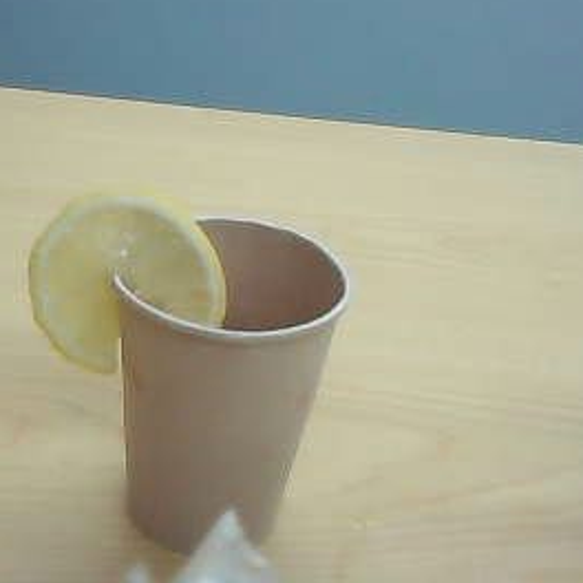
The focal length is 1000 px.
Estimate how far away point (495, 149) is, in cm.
72.5
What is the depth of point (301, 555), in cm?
33.6
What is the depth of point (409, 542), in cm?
34.8
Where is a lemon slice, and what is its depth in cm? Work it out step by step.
Pixel: (122, 266)
Edge pixels: (33, 314), (206, 236)
Apparent span = sqrt((206 - 33)^2 + (314 - 236)^2) = 190 px
Physical span: about 5.7 cm
Distance from the camera = focal length * physical span / apparent span = 1000 * 5.7 / 190 = 30.0 cm
